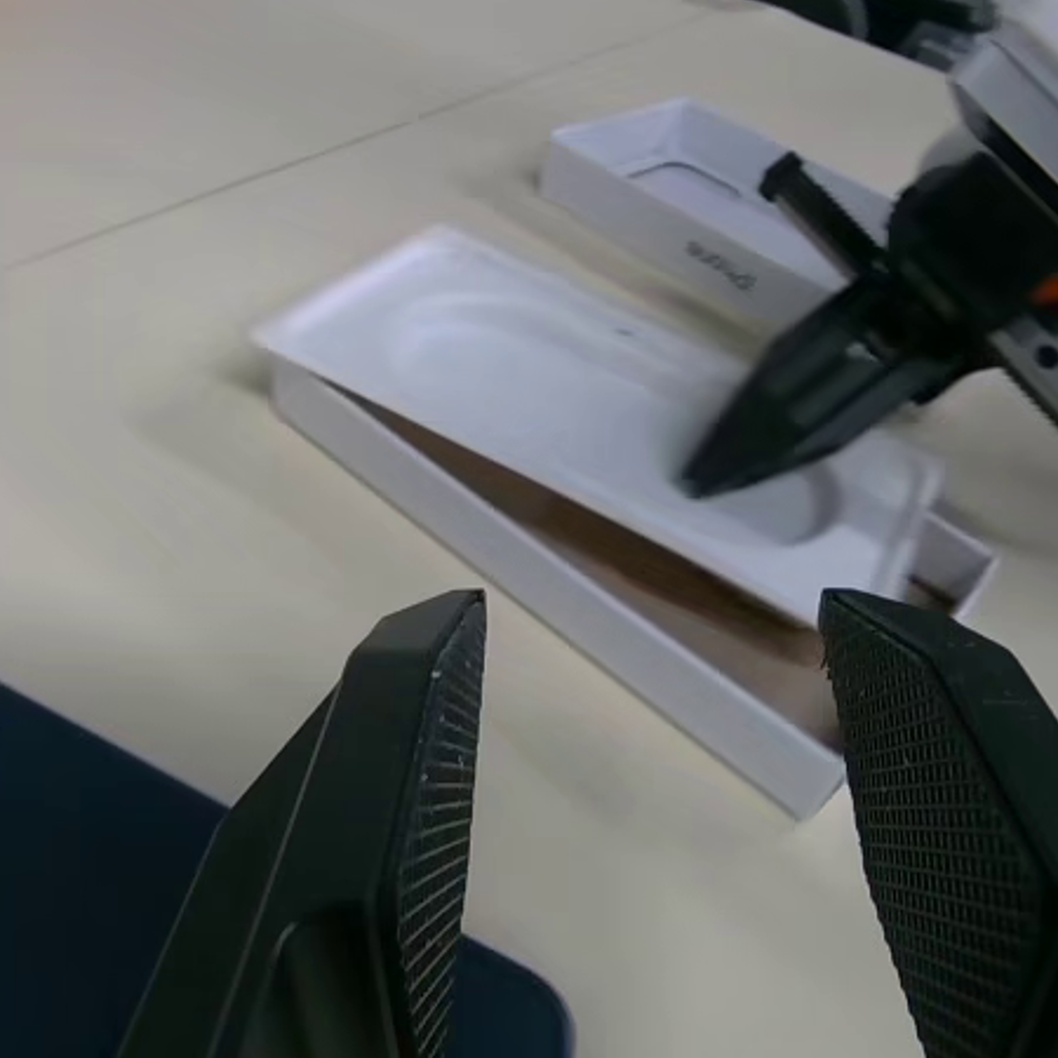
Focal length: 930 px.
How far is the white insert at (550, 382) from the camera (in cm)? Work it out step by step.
Real size ≈ 18.1 cm
Opposite edges: (344, 279), (912, 563)
Size in the image = √((912 − 344)² + (563 − 279)²) = 635 px
Distance from the camera = focal length × real size ÷ size in the image = 930 × 18.1 ÷ 635 = 26.5 cm
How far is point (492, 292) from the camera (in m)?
0.287
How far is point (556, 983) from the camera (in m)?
0.160
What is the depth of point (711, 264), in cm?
33.5
